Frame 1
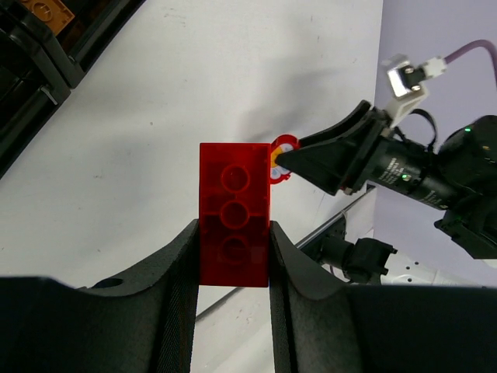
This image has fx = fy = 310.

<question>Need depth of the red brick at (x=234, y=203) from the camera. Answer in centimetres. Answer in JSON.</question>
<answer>{"estimate_cm": 12.9}</answer>
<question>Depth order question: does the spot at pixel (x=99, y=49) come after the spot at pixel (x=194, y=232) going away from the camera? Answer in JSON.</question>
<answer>{"estimate": true}</answer>
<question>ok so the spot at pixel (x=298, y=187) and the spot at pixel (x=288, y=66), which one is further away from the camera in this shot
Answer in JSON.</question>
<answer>{"estimate": "spot at pixel (x=298, y=187)"}</answer>
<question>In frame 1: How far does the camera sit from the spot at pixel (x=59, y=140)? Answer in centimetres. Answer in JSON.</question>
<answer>{"estimate_cm": 26.3}</answer>
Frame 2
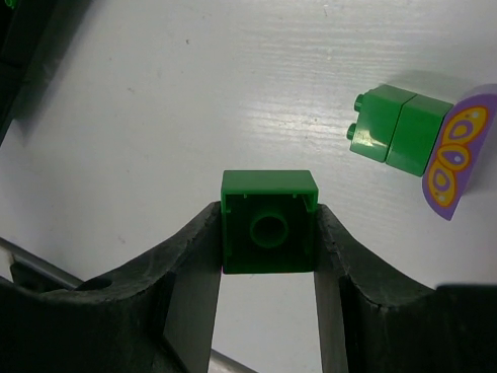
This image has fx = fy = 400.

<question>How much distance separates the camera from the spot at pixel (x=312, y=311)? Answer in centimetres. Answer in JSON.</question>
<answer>{"estimate_cm": 30.0}</answer>
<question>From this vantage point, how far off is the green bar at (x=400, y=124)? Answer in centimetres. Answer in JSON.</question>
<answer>{"estimate_cm": 18.2}</answer>
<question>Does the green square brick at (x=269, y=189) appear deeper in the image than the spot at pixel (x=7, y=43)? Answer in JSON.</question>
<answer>{"estimate": false}</answer>
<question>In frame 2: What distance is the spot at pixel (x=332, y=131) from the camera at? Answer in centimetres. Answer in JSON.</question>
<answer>{"estimate_cm": 23.8}</answer>
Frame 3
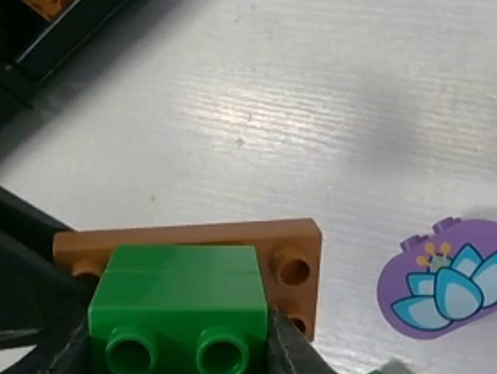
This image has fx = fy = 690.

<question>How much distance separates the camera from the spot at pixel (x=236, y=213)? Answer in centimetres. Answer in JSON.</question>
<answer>{"estimate_cm": 37.1}</answer>
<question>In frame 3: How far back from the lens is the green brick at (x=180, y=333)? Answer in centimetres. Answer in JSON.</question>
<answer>{"estimate_cm": 12.3}</answer>
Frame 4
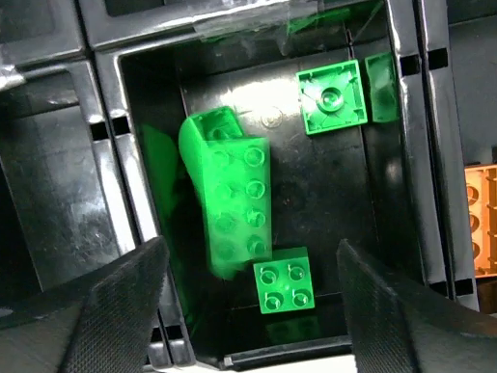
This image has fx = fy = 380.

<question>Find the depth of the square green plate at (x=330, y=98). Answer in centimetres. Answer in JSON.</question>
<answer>{"estimate_cm": 19.6}</answer>
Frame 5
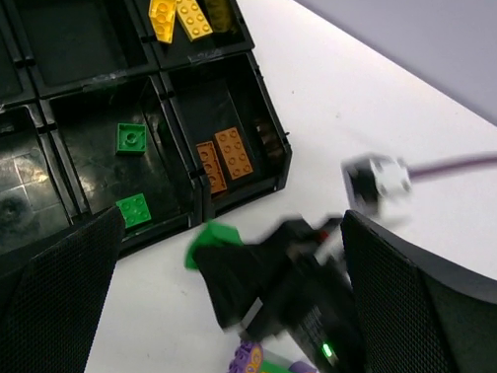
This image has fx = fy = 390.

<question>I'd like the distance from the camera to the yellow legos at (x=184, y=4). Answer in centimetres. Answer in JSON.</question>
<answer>{"estimate_cm": 49.2}</answer>
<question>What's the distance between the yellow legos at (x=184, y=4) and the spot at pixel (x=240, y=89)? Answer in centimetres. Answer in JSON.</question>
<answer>{"estimate_cm": 13.6}</answer>
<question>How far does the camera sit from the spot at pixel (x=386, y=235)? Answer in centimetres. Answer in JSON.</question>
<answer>{"estimate_cm": 11.6}</answer>
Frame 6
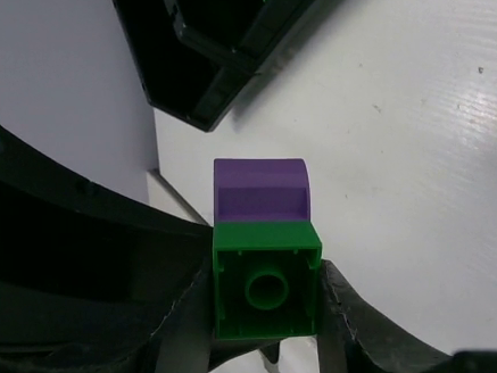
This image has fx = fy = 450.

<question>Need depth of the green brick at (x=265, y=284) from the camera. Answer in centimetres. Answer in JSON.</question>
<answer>{"estimate_cm": 13.7}</answer>
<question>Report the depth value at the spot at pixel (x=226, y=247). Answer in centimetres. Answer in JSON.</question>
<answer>{"estimate_cm": 12.7}</answer>
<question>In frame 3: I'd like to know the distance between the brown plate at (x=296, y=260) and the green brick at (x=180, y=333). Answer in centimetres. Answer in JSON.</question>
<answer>{"estimate_cm": 4.7}</answer>
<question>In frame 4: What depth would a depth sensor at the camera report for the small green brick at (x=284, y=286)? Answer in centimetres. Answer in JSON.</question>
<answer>{"estimate_cm": 21.1}</answer>
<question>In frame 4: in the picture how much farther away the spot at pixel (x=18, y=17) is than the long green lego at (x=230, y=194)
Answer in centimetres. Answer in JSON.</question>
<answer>{"estimate_cm": 3.5}</answer>
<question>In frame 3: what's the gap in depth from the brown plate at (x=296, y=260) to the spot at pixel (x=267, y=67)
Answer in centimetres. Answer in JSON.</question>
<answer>{"estimate_cm": 20.5}</answer>
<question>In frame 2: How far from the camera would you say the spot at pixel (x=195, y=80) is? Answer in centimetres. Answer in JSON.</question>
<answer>{"estimate_cm": 28.7}</answer>
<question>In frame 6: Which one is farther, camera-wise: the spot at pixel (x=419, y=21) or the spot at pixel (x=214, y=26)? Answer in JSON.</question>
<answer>{"estimate": "spot at pixel (x=214, y=26)"}</answer>
